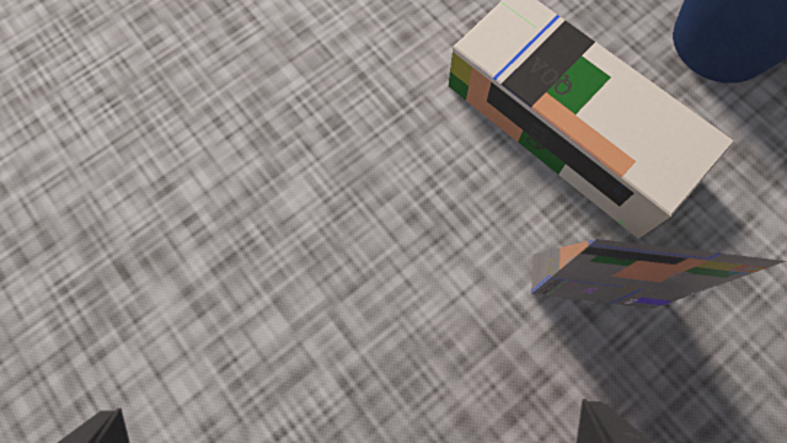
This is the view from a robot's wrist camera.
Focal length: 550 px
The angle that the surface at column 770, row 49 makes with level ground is 83 deg.
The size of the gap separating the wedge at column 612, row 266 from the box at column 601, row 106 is 1.4 cm.
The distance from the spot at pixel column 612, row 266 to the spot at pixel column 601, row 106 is 8.9 cm.
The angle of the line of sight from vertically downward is 18 deg.
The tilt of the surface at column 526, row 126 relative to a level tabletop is 90 deg.
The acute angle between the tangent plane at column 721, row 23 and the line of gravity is 6 deg.
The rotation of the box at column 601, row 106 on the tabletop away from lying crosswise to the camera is 44 deg.
